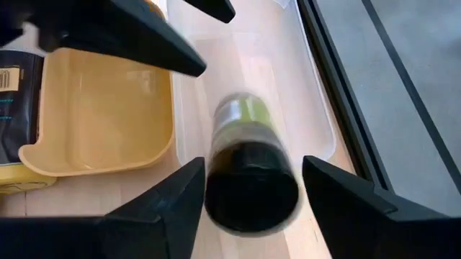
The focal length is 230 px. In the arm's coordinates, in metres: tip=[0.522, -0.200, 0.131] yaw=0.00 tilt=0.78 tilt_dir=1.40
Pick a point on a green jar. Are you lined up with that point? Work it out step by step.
Green jar: at (251, 167)
Going straight down, the gripper lands at: (253, 169)
Offset right in the picture ≈ -0.004 m
Offset up in the picture ≈ -0.001 m
Picture right, in the arm's axes = (cos(yaw), sin(yaw)) = (cos(0.00), sin(0.00)) = (1.000, 0.000)
Picture up, in the arm's axes = (-sin(yaw), cos(yaw)) = (0.000, 1.000)
Move = offset right * picture right + offset up * picture up = -0.004 * (1.000, 0.000) + (-0.001) * (0.000, 1.000) = (-0.004, -0.001) m
Goal = tip + move = (0.522, -0.200) + (-0.004, -0.001) = (0.518, -0.201) m
Length of the move = sqrt((-0.004)^2 + (-0.001)^2) = 0.004 m
Lined up (within 0.02 m)? 0.004 < 0.02, so yes
